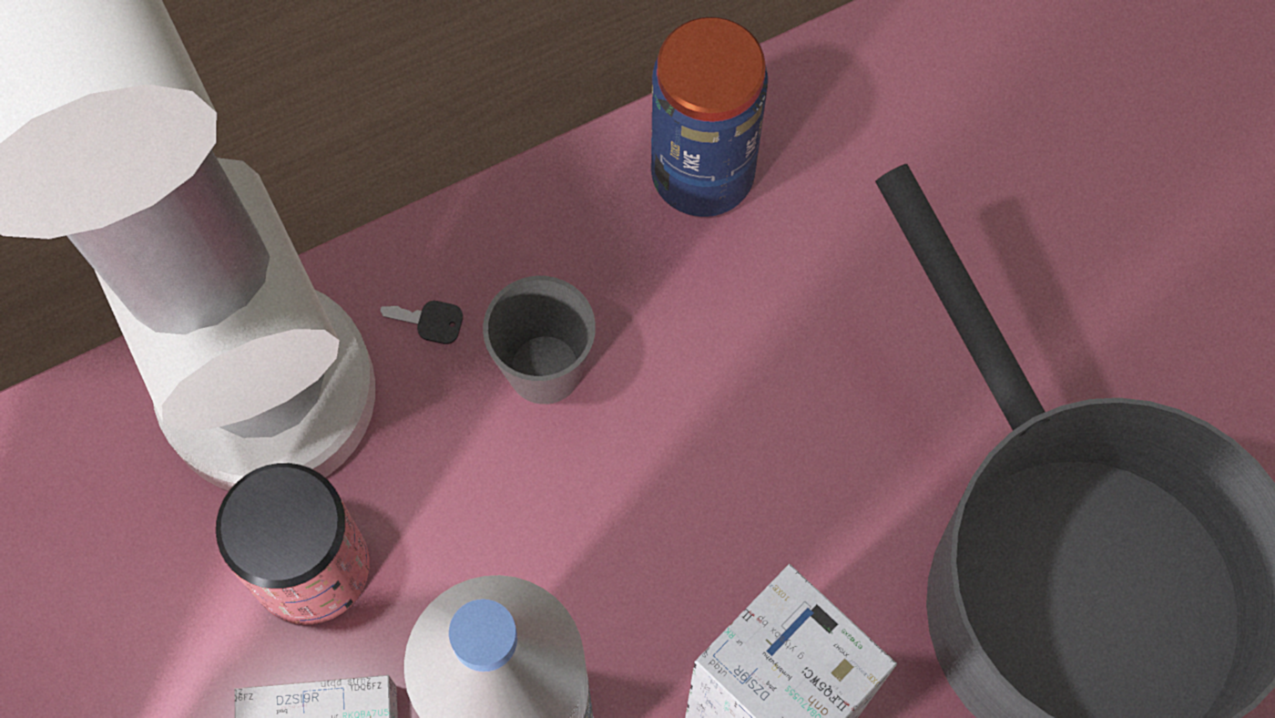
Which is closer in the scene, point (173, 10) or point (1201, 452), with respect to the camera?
point (1201, 452)

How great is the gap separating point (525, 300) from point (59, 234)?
0.416m

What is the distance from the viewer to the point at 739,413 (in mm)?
1198

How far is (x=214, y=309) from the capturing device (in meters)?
0.959

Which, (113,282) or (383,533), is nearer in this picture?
(113,282)

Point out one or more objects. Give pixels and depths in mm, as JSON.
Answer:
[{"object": "key", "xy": [431, 320], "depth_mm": 1215}, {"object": "pot", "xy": [1094, 543], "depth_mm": 1165}]

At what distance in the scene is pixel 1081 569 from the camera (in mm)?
1160

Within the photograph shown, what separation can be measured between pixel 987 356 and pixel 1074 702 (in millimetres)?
224

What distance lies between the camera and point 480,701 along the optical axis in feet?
2.847

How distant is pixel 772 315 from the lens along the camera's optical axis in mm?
1220

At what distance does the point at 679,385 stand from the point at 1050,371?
24.0cm

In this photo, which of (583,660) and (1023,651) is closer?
(583,660)

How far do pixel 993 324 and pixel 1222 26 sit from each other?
35.4cm

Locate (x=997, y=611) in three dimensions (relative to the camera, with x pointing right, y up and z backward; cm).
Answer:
(22.2, -15.6, -115.1)

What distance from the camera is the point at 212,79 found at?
2.002 metres

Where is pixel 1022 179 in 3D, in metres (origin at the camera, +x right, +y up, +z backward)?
(0.258, 0.120, -1.252)

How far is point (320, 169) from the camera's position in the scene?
1967 mm

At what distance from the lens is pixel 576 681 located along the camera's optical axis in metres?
0.902
